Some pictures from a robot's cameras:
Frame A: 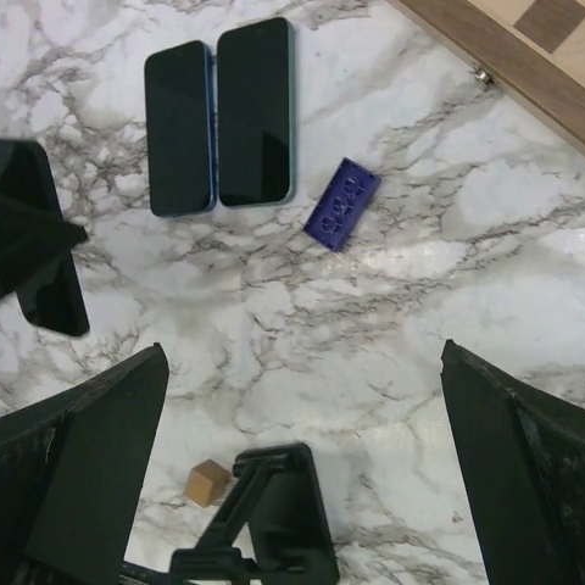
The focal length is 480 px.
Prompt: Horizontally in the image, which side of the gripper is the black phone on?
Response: left

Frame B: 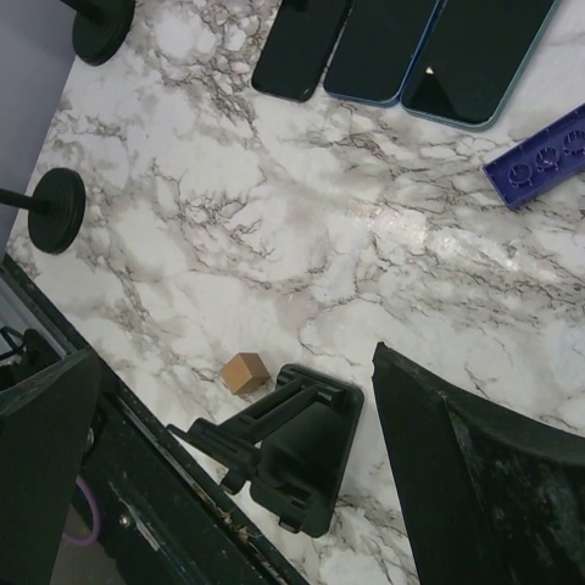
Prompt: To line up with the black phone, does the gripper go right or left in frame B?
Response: right

